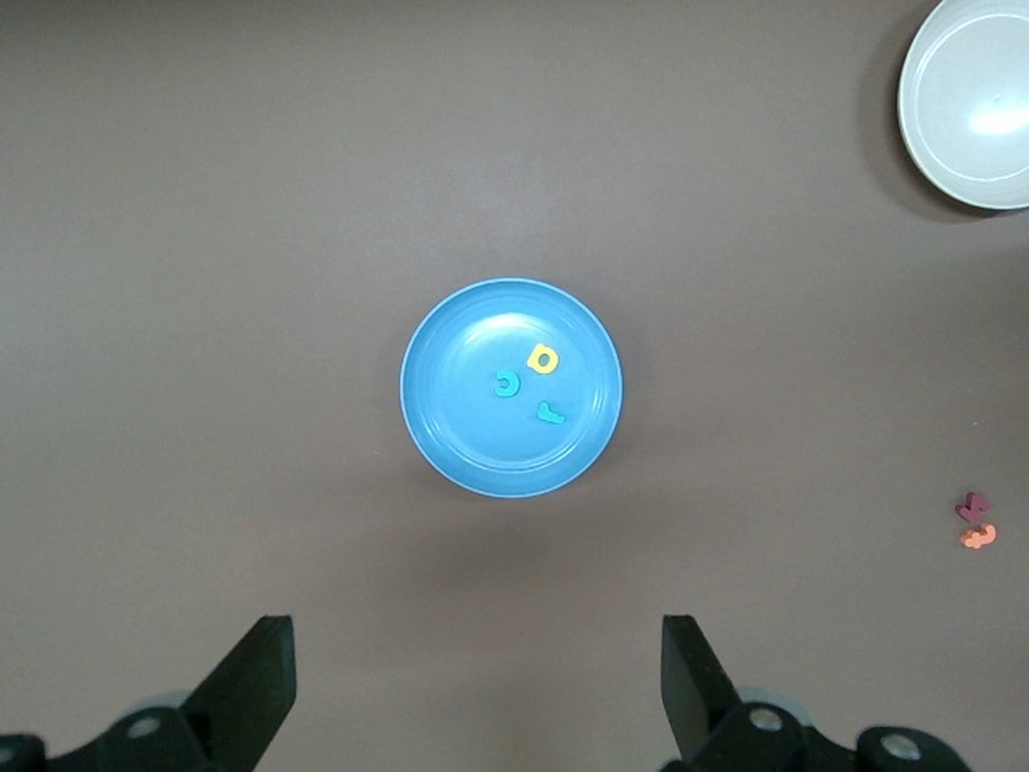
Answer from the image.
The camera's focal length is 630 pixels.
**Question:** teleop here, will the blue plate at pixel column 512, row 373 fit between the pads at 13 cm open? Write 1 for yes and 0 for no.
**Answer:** 0

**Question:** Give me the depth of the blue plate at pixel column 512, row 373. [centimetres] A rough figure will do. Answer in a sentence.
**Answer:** The estimated depth of the blue plate at pixel column 512, row 373 from the camera is 57 cm.

